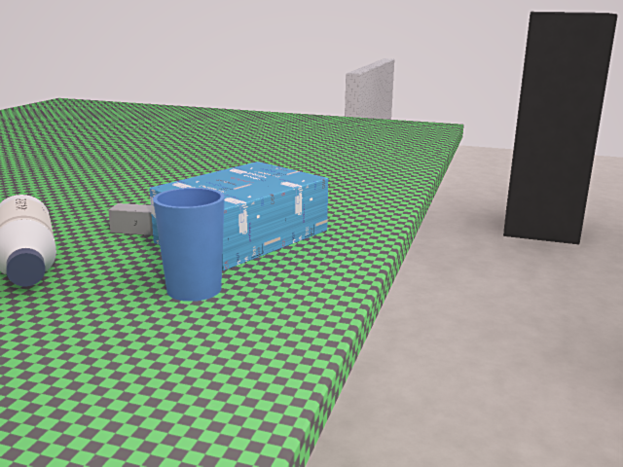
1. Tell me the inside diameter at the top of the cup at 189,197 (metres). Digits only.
0.053
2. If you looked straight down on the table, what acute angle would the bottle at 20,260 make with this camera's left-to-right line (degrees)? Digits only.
66
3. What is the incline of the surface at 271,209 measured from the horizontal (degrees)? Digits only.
90
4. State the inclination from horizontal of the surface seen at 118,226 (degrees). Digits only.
90
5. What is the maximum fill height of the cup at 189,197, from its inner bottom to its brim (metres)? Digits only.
0.076
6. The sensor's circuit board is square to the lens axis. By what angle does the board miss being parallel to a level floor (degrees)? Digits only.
70
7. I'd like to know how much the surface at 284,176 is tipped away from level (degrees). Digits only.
0
